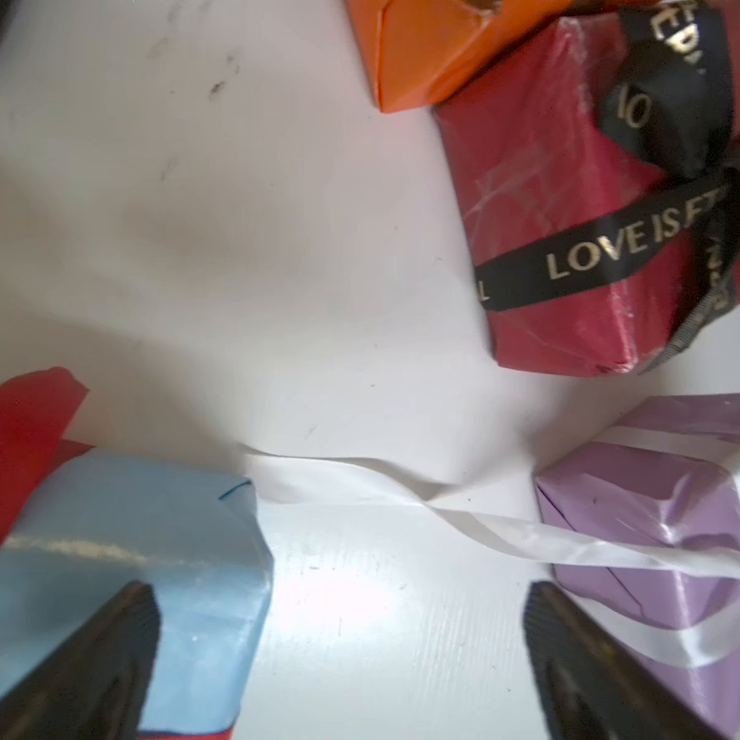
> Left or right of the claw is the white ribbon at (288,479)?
left
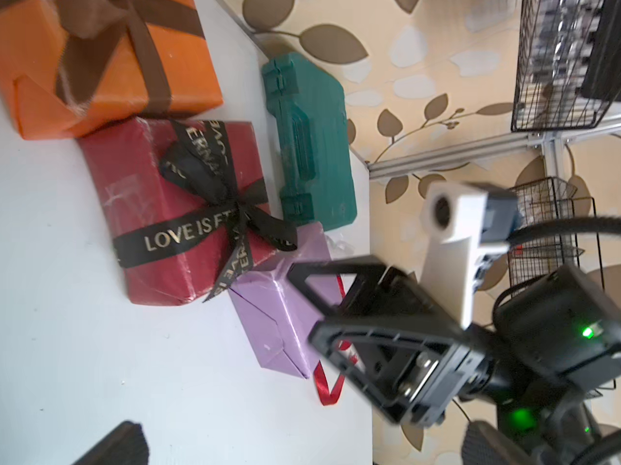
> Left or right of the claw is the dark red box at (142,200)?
left
